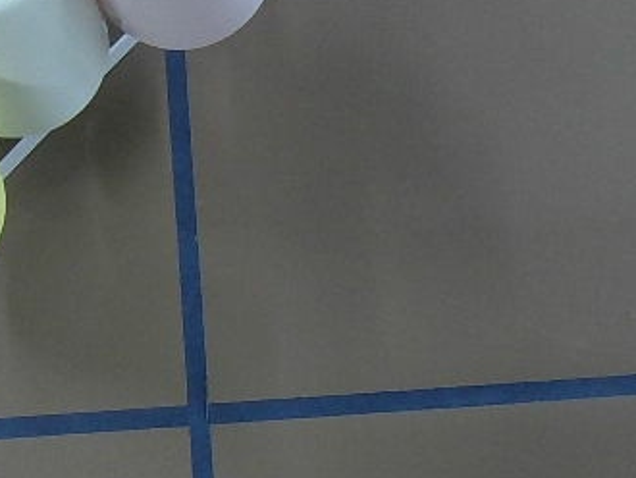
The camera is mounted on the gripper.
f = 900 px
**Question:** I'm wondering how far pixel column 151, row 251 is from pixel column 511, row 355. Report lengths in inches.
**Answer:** I'd say 7.0 inches.

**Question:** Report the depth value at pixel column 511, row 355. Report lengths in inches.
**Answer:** Depth: 16.6 inches.

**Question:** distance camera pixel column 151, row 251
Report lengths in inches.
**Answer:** 16.7 inches from the camera.

